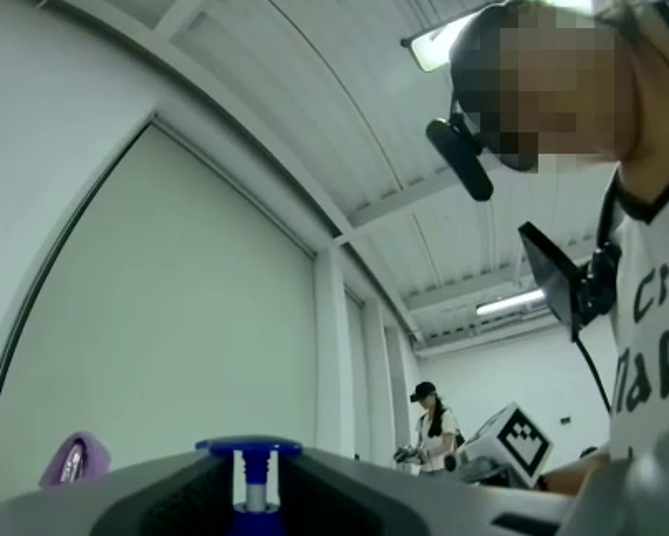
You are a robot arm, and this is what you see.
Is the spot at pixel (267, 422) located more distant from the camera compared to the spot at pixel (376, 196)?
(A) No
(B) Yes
A
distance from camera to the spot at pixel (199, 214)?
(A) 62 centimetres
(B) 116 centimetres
B
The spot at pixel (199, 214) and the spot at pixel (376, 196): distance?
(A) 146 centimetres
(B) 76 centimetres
A
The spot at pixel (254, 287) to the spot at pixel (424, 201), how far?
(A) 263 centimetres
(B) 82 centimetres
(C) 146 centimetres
C
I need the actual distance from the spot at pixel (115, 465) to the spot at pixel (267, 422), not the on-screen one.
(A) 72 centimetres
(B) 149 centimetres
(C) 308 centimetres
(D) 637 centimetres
A
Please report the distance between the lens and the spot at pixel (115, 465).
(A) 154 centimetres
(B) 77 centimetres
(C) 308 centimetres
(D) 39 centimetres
D
